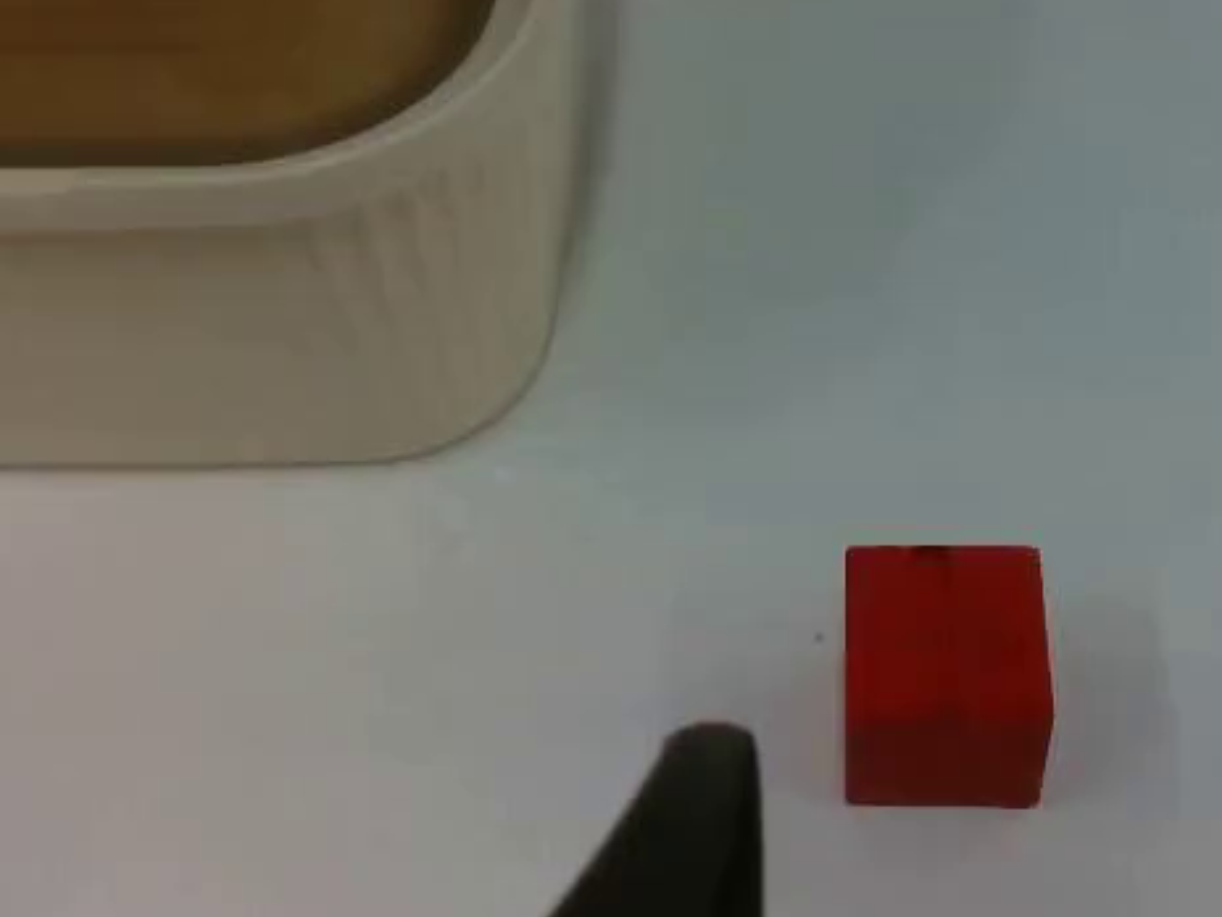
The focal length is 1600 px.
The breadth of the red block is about 4.9 centimeters.
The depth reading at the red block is 37.8 centimeters.
